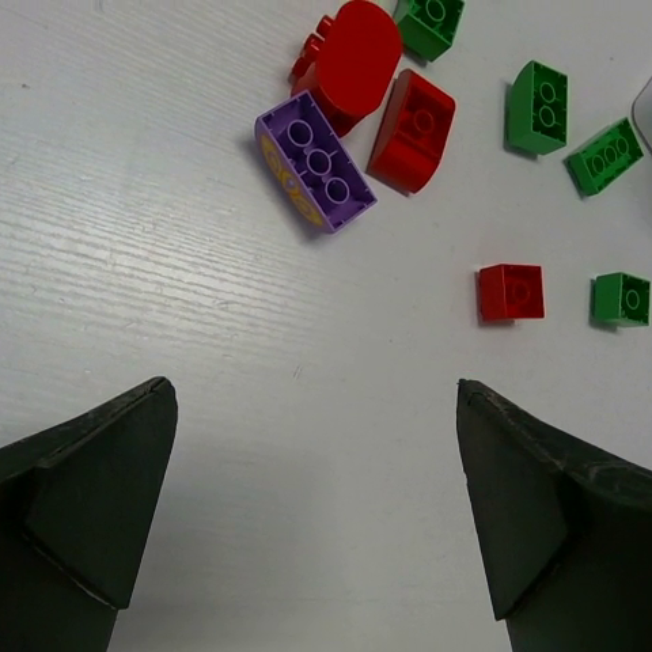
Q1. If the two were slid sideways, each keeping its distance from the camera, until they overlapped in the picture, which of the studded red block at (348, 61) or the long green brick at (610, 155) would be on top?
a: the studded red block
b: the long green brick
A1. a

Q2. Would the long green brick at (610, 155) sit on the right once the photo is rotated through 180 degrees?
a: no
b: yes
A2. a

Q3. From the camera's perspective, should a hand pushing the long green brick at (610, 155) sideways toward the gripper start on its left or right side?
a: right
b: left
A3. a

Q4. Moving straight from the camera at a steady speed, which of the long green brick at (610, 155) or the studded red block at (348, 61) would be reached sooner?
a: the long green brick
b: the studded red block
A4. b

